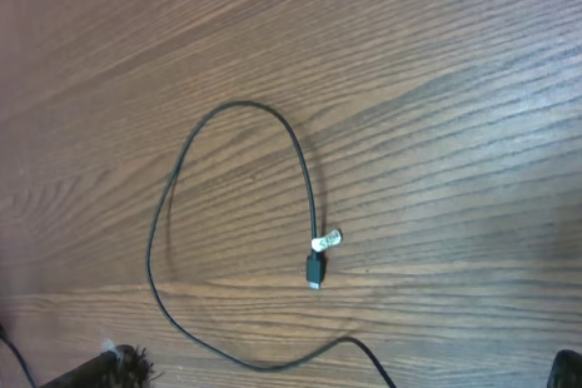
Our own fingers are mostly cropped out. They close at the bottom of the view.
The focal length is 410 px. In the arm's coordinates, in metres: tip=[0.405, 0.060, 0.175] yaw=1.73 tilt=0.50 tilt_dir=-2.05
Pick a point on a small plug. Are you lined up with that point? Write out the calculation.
Small plug: pixel (316, 262)
Where the gripper would land: (470, 240)
Offset right in the picture ≈ -0.110 m
Offset up in the picture ≈ -0.025 m
Picture right, in the arm's axes = (cos(yaw), sin(yaw)) = (cos(1.73), sin(1.73)) = (-0.159, 0.987)
Picture up, in the arm's axes = (-sin(yaw), cos(yaw)) = (-0.987, -0.159)
Move = offset right * picture right + offset up * picture up = -0.110 * (-0.159, 0.987) + (-0.025) * (-0.987, -0.159) = (0.042, -0.105) m
Goal = tip + move = (0.405, 0.060) + (0.042, -0.105) = (0.447, -0.045) m
Length of the move = sqrt(0.042^2 + (-0.105)^2) = 0.113 m
Lined up (within 0.02 m)? 0.113 >= 0.02, so no
